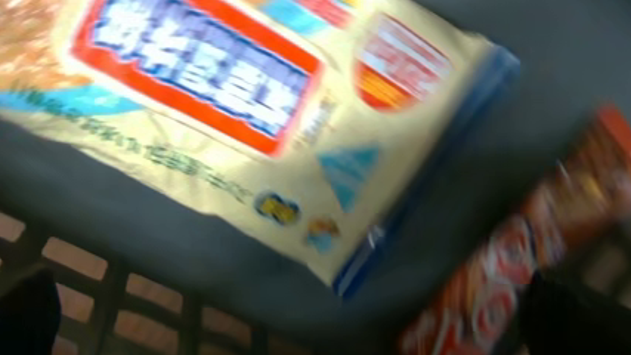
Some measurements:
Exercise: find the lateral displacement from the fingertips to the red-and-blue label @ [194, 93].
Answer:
33 millimeters to the left
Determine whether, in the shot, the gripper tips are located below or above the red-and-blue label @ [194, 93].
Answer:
below
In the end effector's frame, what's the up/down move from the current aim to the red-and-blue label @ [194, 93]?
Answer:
6 millimeters up
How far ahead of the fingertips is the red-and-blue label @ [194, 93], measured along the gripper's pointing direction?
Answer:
90 millimeters
